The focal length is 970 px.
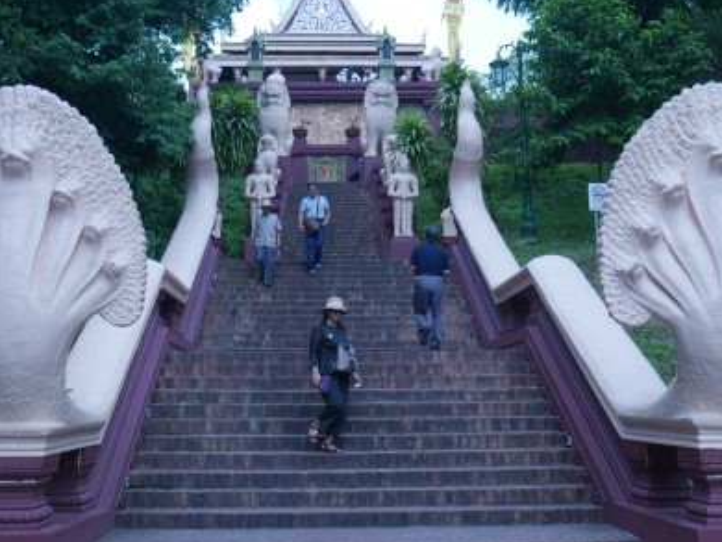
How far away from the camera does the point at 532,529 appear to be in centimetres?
633

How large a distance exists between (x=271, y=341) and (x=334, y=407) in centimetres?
269

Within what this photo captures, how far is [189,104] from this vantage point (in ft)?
49.7

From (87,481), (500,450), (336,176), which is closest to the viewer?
(87,481)

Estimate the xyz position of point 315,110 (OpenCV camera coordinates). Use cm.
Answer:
(-129, -456, 2722)

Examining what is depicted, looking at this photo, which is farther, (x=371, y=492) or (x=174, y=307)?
(x=174, y=307)

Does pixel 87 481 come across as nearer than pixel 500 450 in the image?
Yes

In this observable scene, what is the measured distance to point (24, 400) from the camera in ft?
16.7

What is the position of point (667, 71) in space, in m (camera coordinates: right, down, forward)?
(5.16, -3.38, 16.43)

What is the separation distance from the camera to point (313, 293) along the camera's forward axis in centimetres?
1113

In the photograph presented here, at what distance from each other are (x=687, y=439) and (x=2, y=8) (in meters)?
10.6

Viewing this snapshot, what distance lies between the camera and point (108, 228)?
5.30 metres

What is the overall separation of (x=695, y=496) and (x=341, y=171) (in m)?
15.2

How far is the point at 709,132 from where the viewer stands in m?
5.40

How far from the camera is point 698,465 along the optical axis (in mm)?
5377

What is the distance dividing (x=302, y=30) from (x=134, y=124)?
1926 centimetres

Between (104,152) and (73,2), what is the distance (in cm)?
937

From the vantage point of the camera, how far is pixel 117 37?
1367 centimetres

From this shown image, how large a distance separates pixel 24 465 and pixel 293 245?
28.2 feet

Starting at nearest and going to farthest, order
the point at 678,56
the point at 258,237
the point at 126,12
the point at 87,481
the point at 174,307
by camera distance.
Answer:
the point at 87,481 → the point at 174,307 → the point at 258,237 → the point at 126,12 → the point at 678,56

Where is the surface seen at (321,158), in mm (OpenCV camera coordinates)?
(-849, -2402, 20470)

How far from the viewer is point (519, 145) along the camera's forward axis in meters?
17.2
